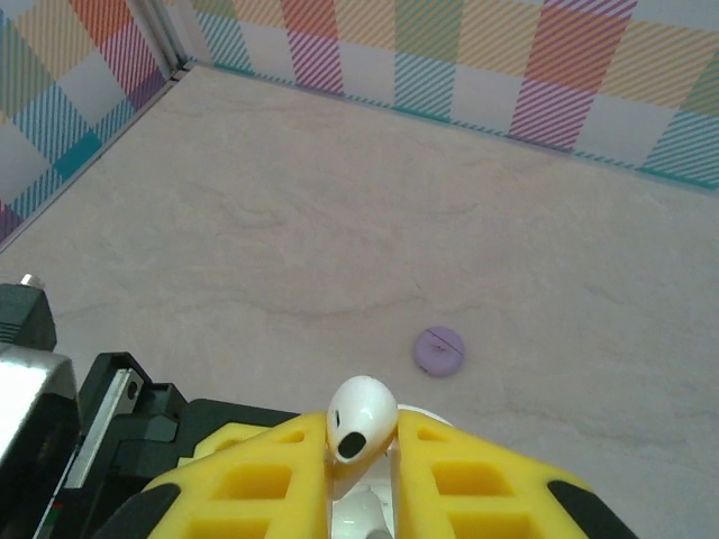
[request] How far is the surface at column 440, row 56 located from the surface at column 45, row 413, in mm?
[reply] 608 mm.
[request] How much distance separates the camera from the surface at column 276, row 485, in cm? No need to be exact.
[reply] 7 cm.
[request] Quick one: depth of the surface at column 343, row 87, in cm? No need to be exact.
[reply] 69 cm.
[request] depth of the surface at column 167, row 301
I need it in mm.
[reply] 513 mm.
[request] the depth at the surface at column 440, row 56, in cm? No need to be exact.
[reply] 58 cm.
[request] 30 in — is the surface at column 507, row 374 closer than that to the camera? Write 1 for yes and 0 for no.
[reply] 1
